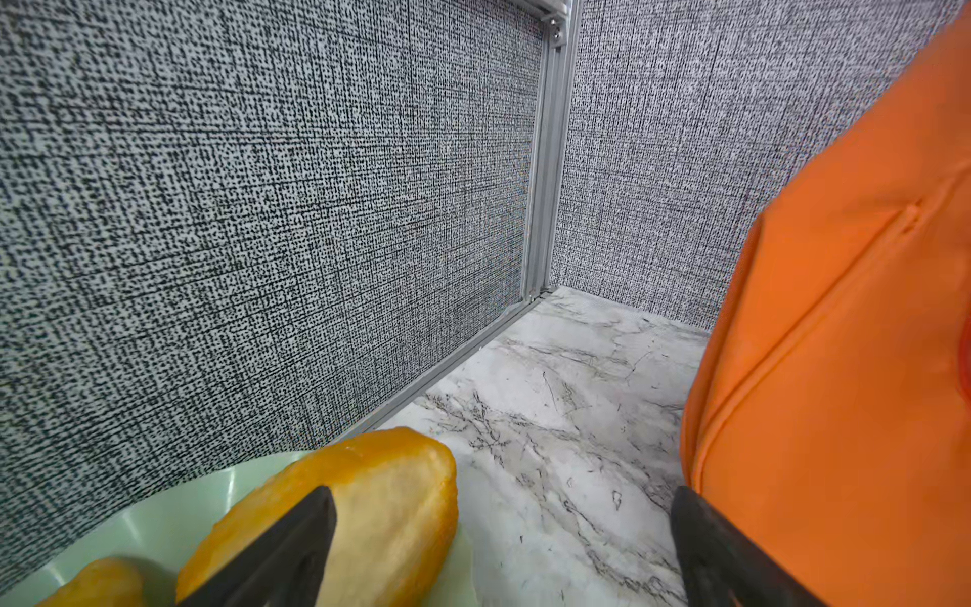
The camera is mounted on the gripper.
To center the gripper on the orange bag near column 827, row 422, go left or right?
right
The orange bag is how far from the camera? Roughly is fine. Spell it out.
fourteen centimetres
